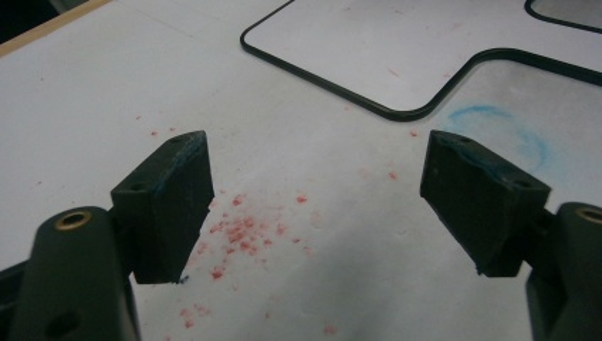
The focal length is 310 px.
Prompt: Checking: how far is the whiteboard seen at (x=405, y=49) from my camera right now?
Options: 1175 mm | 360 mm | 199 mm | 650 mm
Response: 199 mm

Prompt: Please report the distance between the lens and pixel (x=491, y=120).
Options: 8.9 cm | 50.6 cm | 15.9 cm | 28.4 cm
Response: 15.9 cm

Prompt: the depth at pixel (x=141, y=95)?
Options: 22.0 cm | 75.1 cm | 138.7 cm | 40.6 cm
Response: 22.0 cm

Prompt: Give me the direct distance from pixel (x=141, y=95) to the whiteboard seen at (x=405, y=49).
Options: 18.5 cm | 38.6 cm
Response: 18.5 cm

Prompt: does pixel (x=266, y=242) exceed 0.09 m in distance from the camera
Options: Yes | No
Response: Yes

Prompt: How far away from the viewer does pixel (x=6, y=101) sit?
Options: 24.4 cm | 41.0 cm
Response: 24.4 cm

